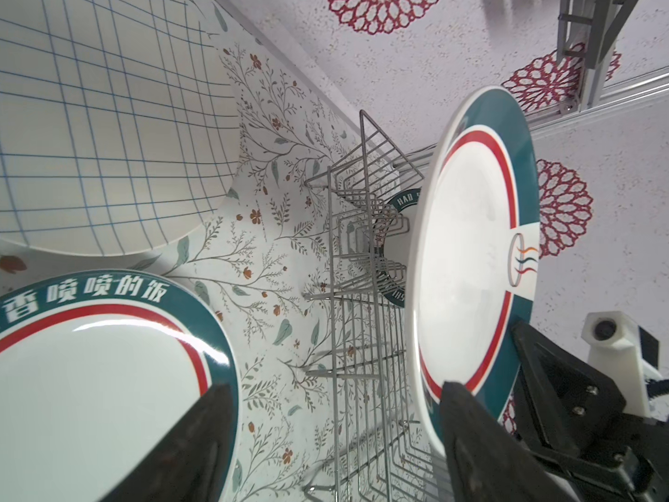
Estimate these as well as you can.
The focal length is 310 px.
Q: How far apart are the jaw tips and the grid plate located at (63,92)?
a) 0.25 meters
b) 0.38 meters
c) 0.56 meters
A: a
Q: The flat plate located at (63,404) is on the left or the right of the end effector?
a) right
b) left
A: b
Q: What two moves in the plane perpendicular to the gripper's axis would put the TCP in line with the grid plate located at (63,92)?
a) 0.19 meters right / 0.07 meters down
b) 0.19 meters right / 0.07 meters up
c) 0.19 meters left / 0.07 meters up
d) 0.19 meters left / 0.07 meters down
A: c
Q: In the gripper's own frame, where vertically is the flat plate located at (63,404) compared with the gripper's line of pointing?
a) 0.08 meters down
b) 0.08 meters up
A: a
